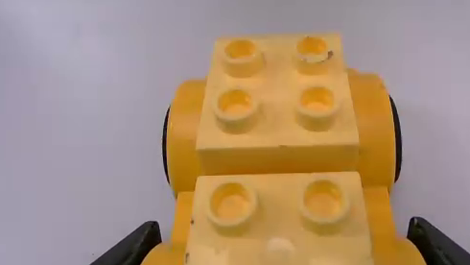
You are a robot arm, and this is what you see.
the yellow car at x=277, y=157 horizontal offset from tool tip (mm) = left: 2
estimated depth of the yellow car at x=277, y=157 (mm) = 74
